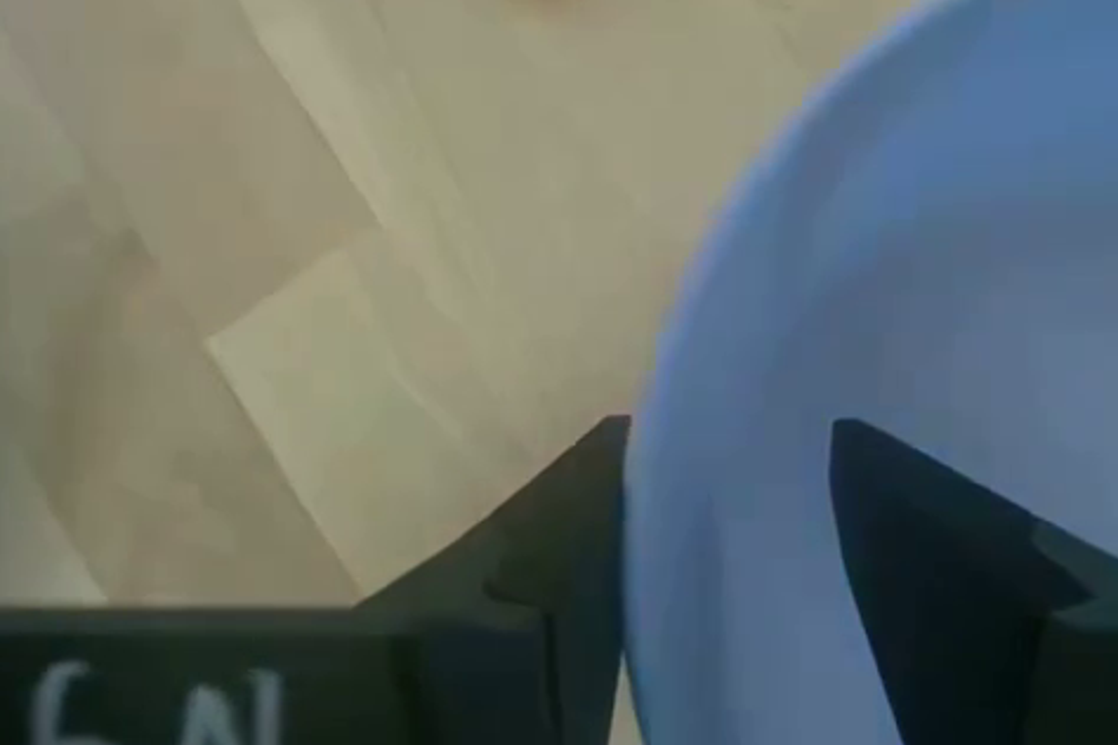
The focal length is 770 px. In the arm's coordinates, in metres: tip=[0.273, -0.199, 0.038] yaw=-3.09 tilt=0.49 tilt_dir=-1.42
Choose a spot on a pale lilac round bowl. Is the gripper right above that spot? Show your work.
Pale lilac round bowl: pixel (1076, 295)
Going straight down, the gripper lands at: (711, 459)
Gap right in the image ≈ 0.071 m
Gap up in the image ≈ 0.032 m
Image right, in the arm's axes = (cos(yaw), sin(yaw)) = (cos(-3.09), sin(-3.09)) = (-0.999, -0.052)
Image up, in the arm's axes = (-sin(yaw), cos(yaw)) = (0.052, -0.999)
Move = gap right · image right + gap up · image up = 0.071 · (-0.999, -0.052) + 0.032 · (0.052, -0.999) = (-0.069, -0.036) m
New position = tip + move = (0.273, -0.199) + (-0.069, -0.036) = (0.204, -0.235) m
Distance to move = √((-0.069)² + (-0.036)²) = 0.078 m
Lined up (within 0.02 m)? 0.078 ≥ 0.02, so no
